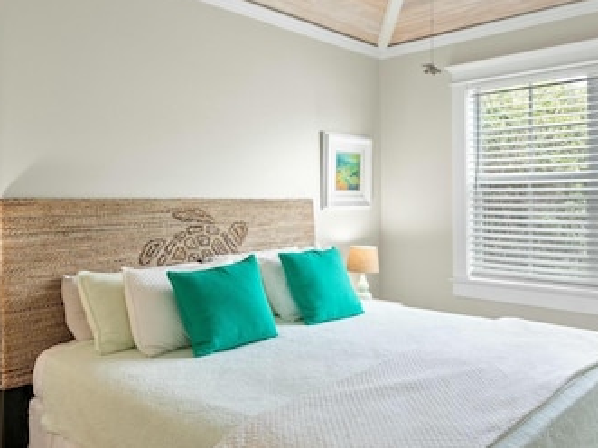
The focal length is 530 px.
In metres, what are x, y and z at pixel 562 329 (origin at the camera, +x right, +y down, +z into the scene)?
(1.30, 0.51, 2.55)

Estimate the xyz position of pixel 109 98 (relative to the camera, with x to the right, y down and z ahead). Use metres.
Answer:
(-1.02, -0.68, 2.86)

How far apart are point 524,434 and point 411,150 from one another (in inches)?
121

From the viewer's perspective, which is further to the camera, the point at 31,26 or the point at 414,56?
the point at 414,56

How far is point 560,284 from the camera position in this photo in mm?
3564

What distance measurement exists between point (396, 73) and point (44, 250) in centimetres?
310

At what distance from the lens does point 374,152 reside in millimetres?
4491

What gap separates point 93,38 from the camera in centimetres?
278

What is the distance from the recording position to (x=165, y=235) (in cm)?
304

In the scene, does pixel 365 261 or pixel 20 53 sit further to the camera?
pixel 365 261

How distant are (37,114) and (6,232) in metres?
0.59

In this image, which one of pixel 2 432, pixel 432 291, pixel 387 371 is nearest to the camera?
pixel 387 371

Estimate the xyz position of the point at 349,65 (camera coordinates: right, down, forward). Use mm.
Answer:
(422, -1302, 4248)

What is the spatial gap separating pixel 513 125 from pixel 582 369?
2.25 meters

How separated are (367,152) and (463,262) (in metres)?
1.20

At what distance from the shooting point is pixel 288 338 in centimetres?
260

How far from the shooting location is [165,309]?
2.43 meters

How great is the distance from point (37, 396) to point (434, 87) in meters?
3.41

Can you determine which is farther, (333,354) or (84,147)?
(84,147)

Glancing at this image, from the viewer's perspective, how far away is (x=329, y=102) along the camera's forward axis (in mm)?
4099

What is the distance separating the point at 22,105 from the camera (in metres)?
2.55

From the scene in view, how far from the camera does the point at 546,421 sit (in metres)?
1.63

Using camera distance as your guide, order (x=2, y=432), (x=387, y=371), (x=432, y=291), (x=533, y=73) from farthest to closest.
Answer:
(x=432, y=291), (x=533, y=73), (x=2, y=432), (x=387, y=371)
